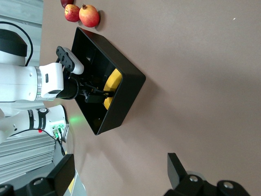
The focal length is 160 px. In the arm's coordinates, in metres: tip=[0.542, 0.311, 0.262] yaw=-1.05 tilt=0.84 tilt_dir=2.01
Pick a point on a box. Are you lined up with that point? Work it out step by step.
Box: at (130, 89)
Spot straight below the gripper: (215, 120)
Gap right in the image ~ -0.215 m
Gap up in the image ~ 0.068 m
Image right, in the arm's axes = (cos(yaw), sin(yaw)) = (cos(-1.05), sin(-1.05)) = (0.498, -0.867)
Image up, in the arm's axes = (-sin(yaw), cos(yaw)) = (0.867, 0.498)
Move = gap right * image right + gap up * image up = -0.215 * (0.498, -0.867) + 0.068 * (0.867, 0.498) = (-0.048, 0.220) m
Target = tip + move = (0.542, 0.311) + (-0.048, 0.220) = (0.494, 0.531) m
Distance to move = sqrt((-0.048)**2 + 0.220**2) = 0.225 m
Lined up (within 0.02 m)? 0.225 >= 0.02, so no
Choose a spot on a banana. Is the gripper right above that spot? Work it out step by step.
Banana: at (113, 79)
Spot straight below the gripper: (215, 120)
Gap right in the image ~ -0.299 m
Gap up in the image ~ 0.102 m
Image right, in the arm's axes = (cos(yaw), sin(yaw)) = (cos(-1.05), sin(-1.05)) = (0.498, -0.867)
Image up, in the arm's axes = (-sin(yaw), cos(yaw)) = (0.867, 0.498)
Move = gap right * image right + gap up * image up = -0.299 * (0.498, -0.867) + 0.102 * (0.867, 0.498) = (-0.060, 0.310) m
Target = tip + move = (0.542, 0.311) + (-0.060, 0.310) = (0.482, 0.621) m
Distance to move = sqrt((-0.060)**2 + 0.310**2) = 0.316 m
Lined up (within 0.02 m)? 0.316 >= 0.02, so no
